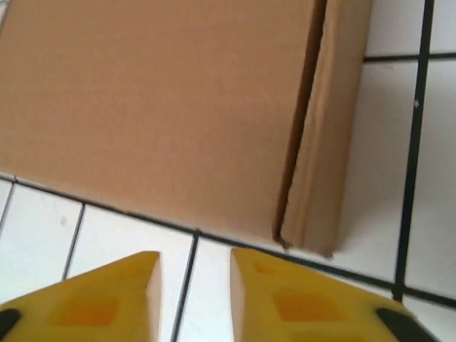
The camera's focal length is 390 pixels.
### Measured only along the gripper's pointing direction, how far away from the fingertips is the plain brown cardboard paper box at <150, 86> in cm? Leave out the unit.
11.2

### Tell me whether the plain brown cardboard paper box at <150, 86> is left or right of the end effector.
left

### How much higher or lower than the tool line is the plain brown cardboard paper box at <150, 86>, as seen by the wrist camera in cm? Leave out the unit. Count down as positive.
-0.6

